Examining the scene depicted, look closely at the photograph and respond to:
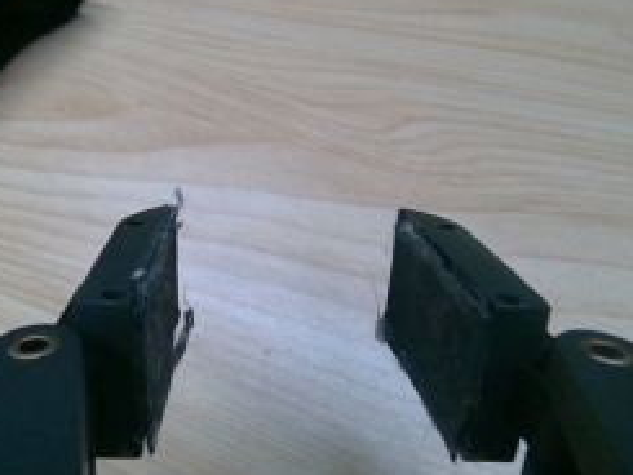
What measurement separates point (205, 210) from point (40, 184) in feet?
0.20

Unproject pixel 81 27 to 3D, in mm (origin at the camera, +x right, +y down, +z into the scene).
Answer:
(-102, -91, 231)

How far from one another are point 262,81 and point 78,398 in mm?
168

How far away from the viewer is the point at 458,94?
204mm

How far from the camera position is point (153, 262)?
8.3 cm

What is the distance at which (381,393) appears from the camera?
141 millimetres

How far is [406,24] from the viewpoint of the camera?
0.23 meters

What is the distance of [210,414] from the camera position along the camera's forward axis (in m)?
0.14

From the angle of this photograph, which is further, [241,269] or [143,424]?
[241,269]

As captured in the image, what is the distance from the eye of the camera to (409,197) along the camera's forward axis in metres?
0.18

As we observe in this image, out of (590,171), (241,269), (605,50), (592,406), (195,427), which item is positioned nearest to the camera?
(592,406)

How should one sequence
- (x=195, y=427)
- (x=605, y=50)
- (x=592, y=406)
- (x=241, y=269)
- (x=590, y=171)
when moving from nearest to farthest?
(x=592, y=406) → (x=195, y=427) → (x=241, y=269) → (x=590, y=171) → (x=605, y=50)

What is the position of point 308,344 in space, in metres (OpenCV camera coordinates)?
(-0.002, 0.028, 0.148)

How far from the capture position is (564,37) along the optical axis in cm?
22.2

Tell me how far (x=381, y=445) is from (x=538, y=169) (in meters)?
0.10

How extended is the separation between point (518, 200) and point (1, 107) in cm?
18.7

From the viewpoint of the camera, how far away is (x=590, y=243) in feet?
0.55

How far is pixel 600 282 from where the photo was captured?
161 millimetres

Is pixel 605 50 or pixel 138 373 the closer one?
pixel 138 373

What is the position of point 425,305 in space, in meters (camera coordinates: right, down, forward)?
(0.017, 0.011, 0.094)

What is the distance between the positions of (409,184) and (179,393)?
94 mm

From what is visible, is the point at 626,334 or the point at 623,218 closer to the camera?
the point at 626,334
